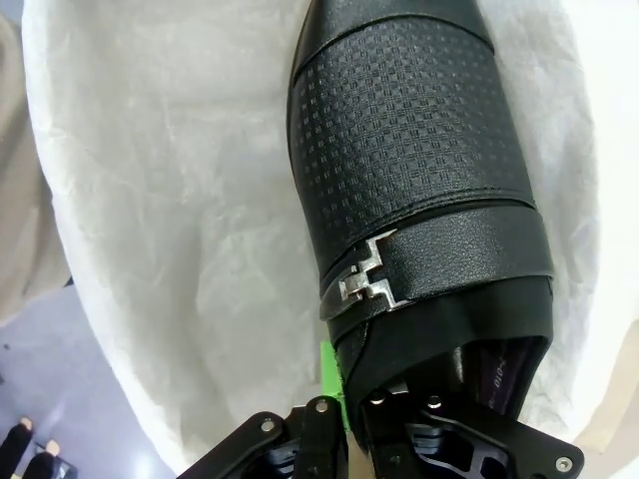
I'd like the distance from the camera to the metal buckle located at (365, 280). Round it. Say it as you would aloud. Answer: ten centimetres
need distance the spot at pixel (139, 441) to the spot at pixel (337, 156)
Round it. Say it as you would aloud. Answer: one hundred eighty centimetres
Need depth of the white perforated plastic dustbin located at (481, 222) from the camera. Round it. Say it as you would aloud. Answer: white perforated plastic dustbin not visible
